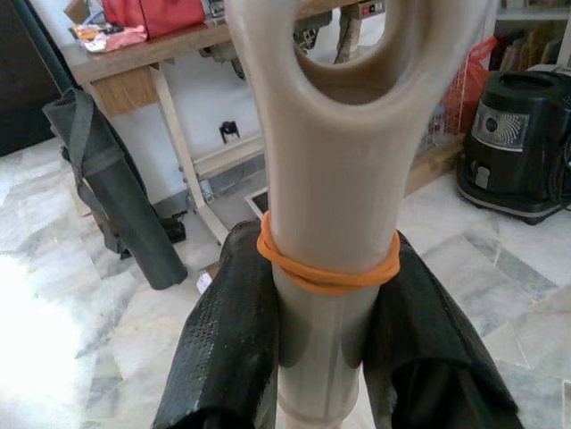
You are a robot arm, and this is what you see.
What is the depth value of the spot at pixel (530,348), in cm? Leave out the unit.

84.5

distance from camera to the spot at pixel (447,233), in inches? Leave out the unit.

45.6

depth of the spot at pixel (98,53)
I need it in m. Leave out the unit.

0.841

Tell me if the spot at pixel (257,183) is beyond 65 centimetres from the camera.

yes

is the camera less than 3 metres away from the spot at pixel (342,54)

yes

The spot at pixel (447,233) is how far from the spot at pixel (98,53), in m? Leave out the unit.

1.085

